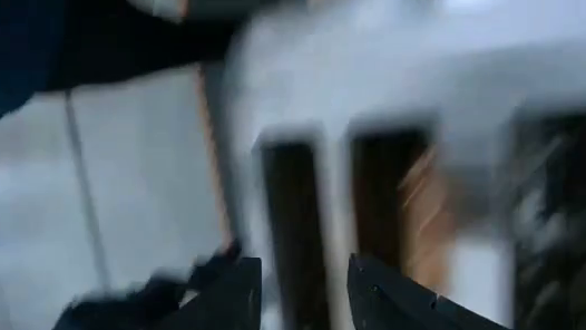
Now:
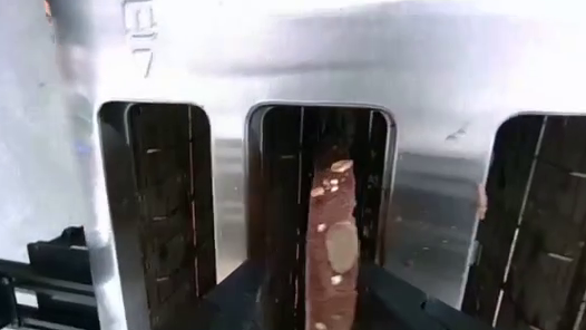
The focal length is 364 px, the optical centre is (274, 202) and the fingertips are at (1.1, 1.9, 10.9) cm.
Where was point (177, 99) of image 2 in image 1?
[298, 139]
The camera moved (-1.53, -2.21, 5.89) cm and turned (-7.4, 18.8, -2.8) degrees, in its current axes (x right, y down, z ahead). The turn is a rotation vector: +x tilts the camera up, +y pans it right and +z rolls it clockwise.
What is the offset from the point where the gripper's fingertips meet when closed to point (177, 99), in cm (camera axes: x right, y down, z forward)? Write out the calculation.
Same point in image 1: (298, 139)
Lens distortion: small, but the parallax is too slight for a reliable depth
Depth ≈ 9.0 cm
Right of the camera = (x - centre x) · depth / focal length = (177 - 274) · 9.0 / 364 = -2.4 cm
Down from the camera = (y - centre y) · depth / focal length = (99 - 202) · 9.0 / 364 = -2.5 cm
Offset = (right, down, depth) - fingertips = (-2.4, -2.5, 9.0) - (1.1, 1.9, 10.9) = (-3.5, -4.4, -1.9) cm
Is that point where the fingertips would close? no
